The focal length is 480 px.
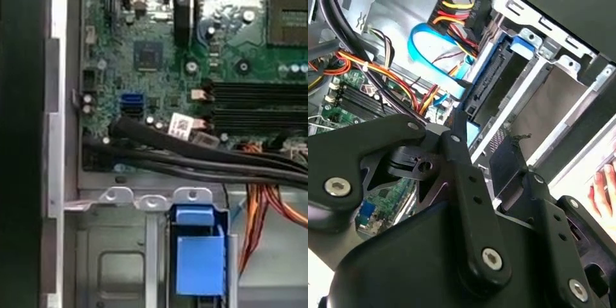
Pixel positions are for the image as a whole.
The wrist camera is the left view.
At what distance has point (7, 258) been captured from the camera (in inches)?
7.76

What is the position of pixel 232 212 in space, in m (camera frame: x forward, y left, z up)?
(0.303, -0.050, -0.038)

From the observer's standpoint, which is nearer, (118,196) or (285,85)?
(118,196)

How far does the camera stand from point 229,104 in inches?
13.76

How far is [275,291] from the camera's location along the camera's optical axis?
360mm

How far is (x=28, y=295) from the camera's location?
196 millimetres

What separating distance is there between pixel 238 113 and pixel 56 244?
0.189 m

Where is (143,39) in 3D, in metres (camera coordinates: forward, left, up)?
(0.361, 0.007, 0.084)

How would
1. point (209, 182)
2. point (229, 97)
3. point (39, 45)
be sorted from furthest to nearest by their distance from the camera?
point (229, 97)
point (209, 182)
point (39, 45)

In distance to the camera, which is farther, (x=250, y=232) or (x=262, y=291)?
(x=262, y=291)

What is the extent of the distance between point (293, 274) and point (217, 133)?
12.5 centimetres

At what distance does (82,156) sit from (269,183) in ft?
0.459

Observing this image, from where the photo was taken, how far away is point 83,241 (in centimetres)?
36.5

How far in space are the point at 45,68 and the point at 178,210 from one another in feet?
0.271

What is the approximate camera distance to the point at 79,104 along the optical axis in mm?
356

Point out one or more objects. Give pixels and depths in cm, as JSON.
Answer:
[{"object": "disk", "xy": [196, 261], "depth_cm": 21.0}]

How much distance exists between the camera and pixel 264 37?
35.7 cm

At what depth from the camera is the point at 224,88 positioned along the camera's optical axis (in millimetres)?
349
